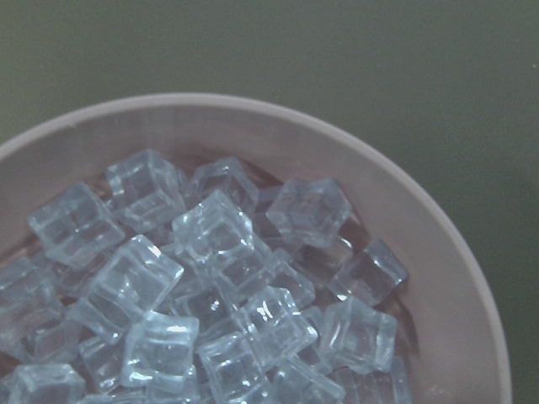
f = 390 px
**Does the ice located at [76, 226] measure less than 4 centimetres from side to side? (Y/N)**
Y

**Depth to the ice located at [76, 226], please. A rough figure will do. Don't use digits.**
fifteen centimetres

